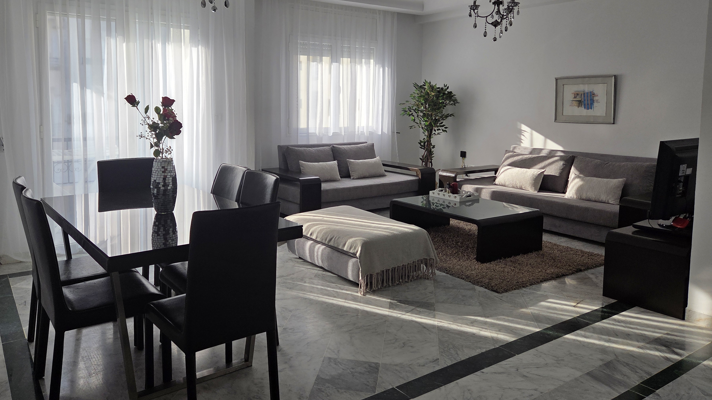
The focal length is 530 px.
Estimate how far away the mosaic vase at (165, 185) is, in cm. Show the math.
Opposite edges: (163, 158), (163, 213)
Real size ≈ 30.0 cm
Size in pixels = 213 - 158 = 55 px
Distance = focal length * real size / size in pixels = 530 * 30.0 / 55 = 289.1 cm
